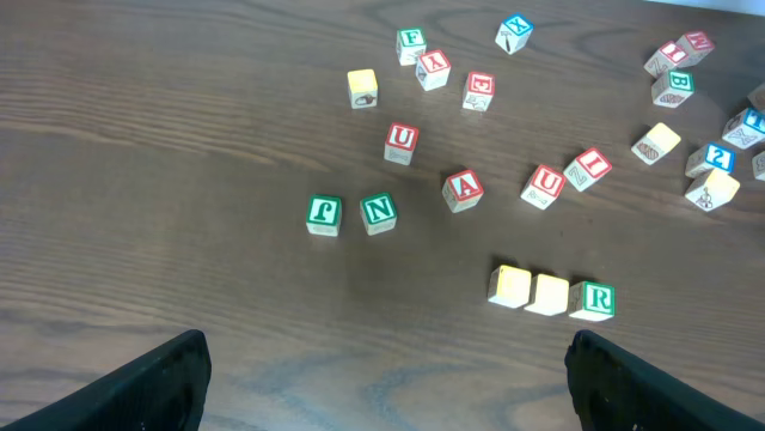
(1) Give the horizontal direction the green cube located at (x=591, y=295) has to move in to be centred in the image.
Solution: Left
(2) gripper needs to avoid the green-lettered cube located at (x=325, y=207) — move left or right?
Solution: Right
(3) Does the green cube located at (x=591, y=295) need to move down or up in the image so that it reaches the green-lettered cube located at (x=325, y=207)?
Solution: Up
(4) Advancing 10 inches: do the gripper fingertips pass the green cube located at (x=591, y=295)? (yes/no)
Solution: Yes
